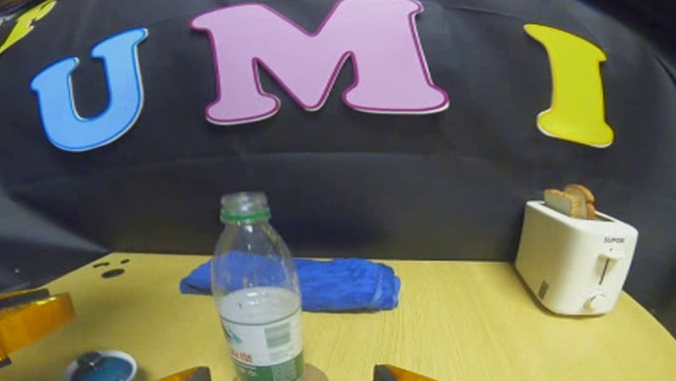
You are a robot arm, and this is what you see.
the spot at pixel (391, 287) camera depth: 45.3 centimeters
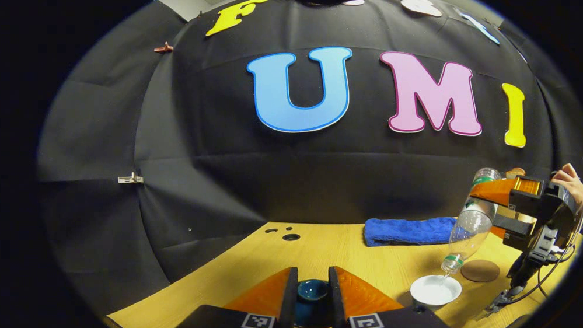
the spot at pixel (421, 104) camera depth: 41.7 centimeters
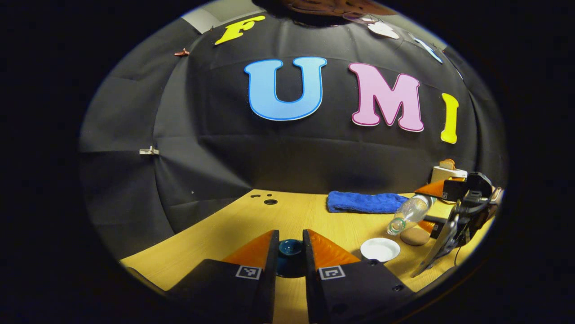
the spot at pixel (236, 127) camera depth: 54.7 centimeters
